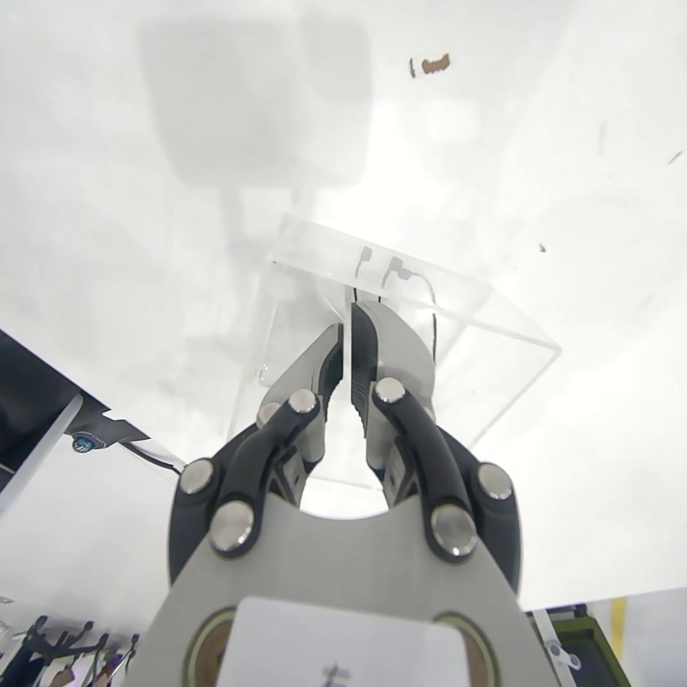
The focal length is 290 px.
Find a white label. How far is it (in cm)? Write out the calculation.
Location: (281, 643)
Opposite edges: (229, 641), (463, 641)
Size in the image = 463 - 229 = 234 px
True size ≈ 3.6 cm
Distance = focal length * true size / size in the image = 290 * 3.6 / 234 = 4.5 cm
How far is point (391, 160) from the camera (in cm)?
10.2
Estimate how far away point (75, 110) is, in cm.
9.5
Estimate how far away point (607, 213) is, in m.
0.110
